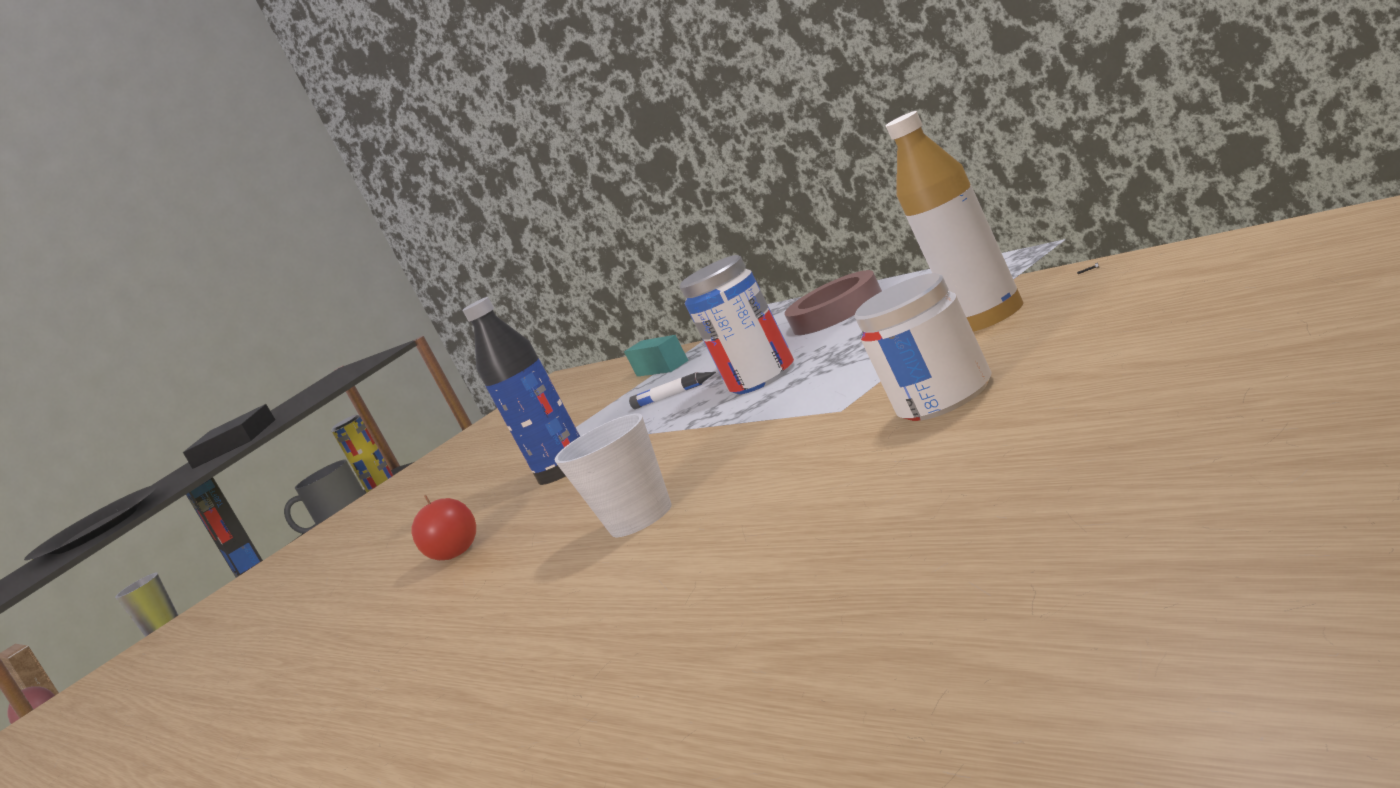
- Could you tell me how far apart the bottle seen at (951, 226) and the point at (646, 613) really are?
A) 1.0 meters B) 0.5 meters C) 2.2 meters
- B
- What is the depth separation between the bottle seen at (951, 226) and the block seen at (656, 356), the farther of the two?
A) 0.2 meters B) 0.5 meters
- B
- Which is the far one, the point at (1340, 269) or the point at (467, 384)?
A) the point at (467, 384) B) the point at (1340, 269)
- A
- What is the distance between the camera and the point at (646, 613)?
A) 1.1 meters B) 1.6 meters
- A
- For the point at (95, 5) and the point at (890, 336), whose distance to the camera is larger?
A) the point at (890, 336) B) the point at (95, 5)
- B
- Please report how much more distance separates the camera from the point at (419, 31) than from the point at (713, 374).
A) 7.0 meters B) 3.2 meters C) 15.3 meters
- B
